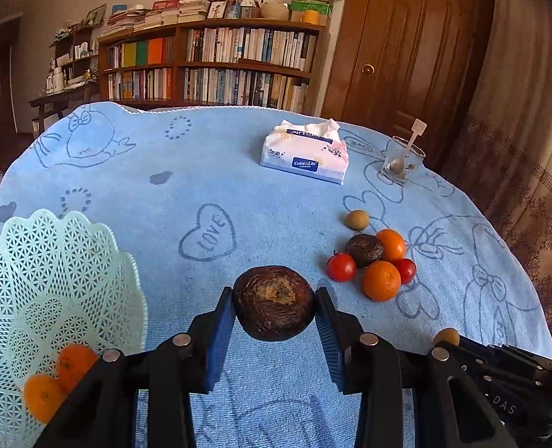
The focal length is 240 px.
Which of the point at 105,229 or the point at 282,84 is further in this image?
the point at 282,84

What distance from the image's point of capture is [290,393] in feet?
0.462

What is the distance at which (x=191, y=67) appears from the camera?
1.182m

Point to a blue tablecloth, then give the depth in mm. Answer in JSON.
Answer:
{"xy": [237, 180], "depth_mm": 319}

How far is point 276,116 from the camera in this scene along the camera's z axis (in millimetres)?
486

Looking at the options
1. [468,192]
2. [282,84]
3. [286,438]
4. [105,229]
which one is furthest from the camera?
[282,84]

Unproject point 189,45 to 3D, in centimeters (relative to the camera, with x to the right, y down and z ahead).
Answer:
(-50.7, -107.6, 109.3)

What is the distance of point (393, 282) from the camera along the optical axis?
0.202 metres

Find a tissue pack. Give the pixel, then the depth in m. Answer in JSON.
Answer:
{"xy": [305, 157], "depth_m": 0.340}

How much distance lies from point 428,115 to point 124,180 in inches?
59.02

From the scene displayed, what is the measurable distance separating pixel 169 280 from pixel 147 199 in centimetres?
12.1

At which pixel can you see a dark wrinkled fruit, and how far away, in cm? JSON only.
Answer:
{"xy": [274, 303], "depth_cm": 10.5}

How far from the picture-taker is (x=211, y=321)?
0.086 meters

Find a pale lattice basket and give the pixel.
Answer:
[31,275]

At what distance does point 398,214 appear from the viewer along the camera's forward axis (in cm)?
33.4

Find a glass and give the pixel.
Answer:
(402,165)

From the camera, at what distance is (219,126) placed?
0.430 metres

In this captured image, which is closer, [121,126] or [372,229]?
[372,229]

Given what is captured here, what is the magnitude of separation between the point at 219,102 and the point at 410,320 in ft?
4.698

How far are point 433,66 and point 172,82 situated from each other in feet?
5.078

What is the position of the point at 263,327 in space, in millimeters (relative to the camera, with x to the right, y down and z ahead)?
(-6, 46, 100)

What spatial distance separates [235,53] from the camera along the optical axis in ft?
3.549
